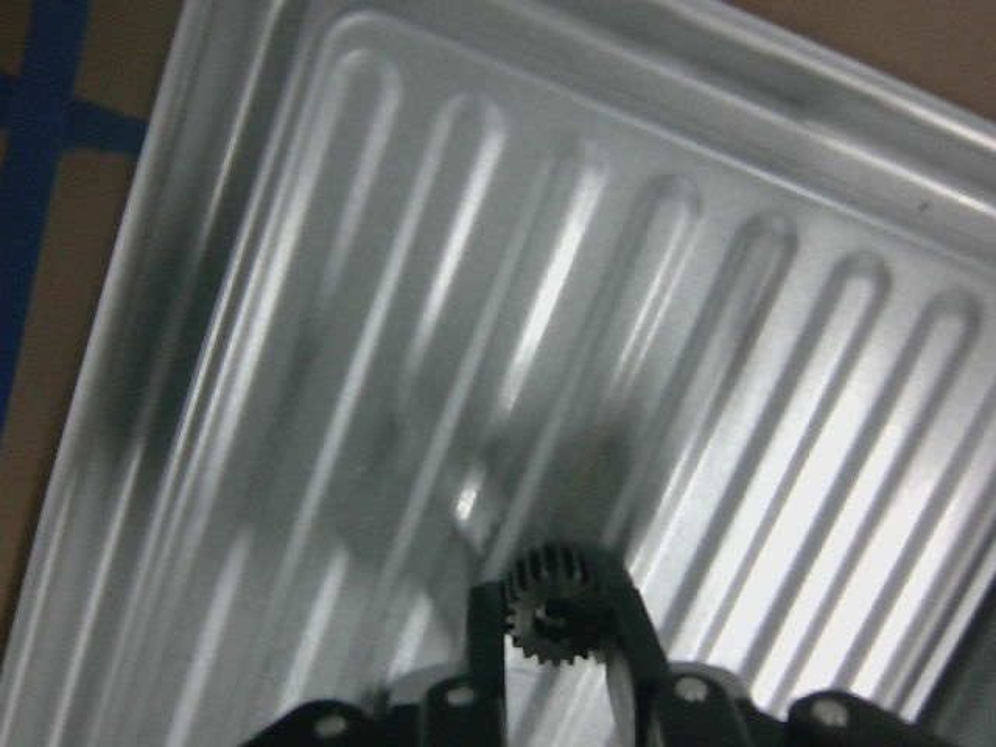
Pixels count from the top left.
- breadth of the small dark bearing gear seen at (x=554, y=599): 2 cm
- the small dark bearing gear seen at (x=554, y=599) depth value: 14 cm
